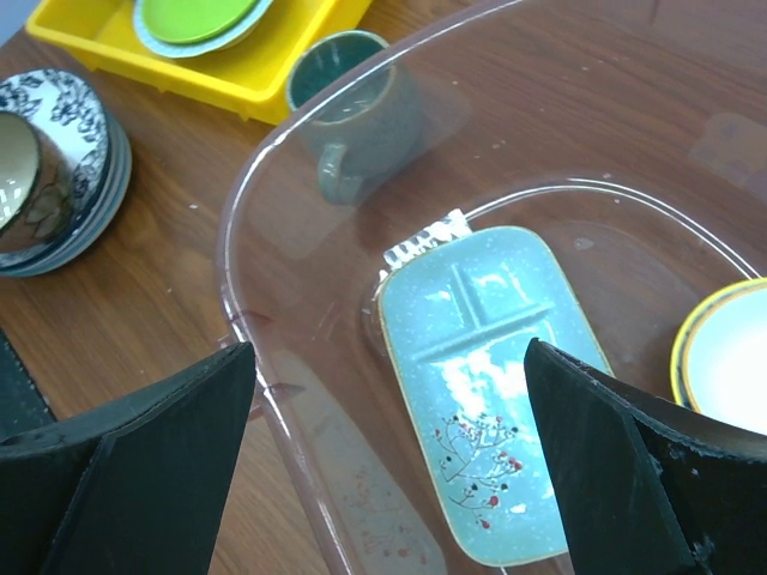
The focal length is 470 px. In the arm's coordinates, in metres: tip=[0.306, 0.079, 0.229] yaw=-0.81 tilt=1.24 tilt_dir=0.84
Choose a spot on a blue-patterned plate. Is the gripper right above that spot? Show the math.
Blue-patterned plate: at (464, 308)
Going straight down, the gripper lands at: (457, 417)
Error right in the image ≈ 0.009 m
Error up in the image ≈ 0.080 m
Image right, in the arm's axes = (cos(yaw), sin(yaw)) = (cos(-0.81), sin(-0.81)) = (0.689, -0.724)
Image up, in the arm's axes = (-sin(yaw), cos(yaw)) = (0.724, 0.689)
Move = error right · image right + error up · image up = 0.009 · (0.689, -0.724) + 0.080 · (0.724, 0.689) = (0.064, 0.049) m
New position = tip + move = (0.306, 0.079) + (0.064, 0.049) = (0.370, 0.128) m
Distance to move = √(0.064² + 0.049²) = 0.081 m
Lined up (within 0.02 m)? 0.081 ≥ 0.02, so no
